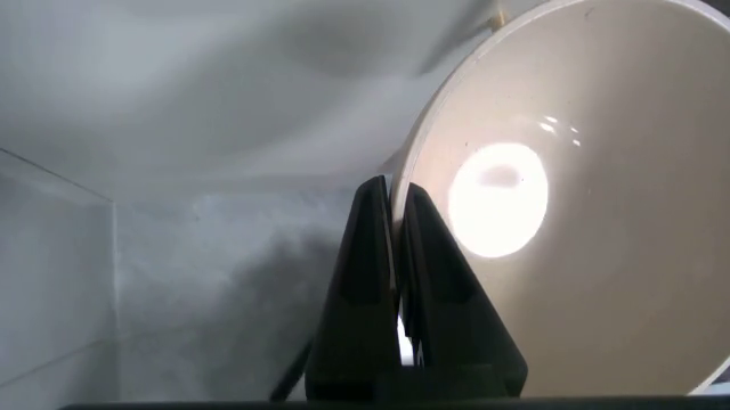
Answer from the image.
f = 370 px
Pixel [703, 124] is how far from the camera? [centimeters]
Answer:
13.9 cm
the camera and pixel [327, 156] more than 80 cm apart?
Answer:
No
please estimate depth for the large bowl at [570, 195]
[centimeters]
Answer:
17.6 cm
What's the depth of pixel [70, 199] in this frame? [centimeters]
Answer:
48.1 cm
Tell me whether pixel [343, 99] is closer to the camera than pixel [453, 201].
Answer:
No
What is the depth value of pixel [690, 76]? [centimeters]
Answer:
13.0 cm
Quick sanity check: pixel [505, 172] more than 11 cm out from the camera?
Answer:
Yes
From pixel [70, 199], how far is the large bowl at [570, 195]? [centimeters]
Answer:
57.4 cm
